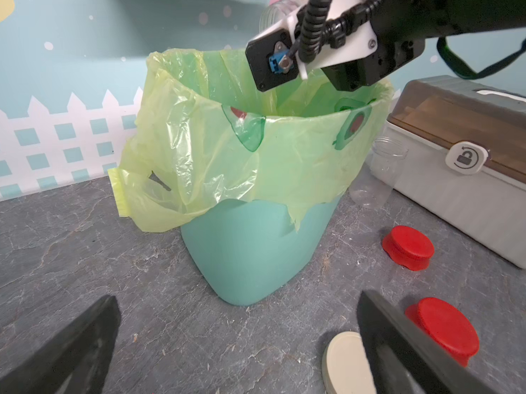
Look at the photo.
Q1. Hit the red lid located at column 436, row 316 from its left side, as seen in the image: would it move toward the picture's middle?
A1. No

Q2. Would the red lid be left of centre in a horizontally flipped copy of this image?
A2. Yes

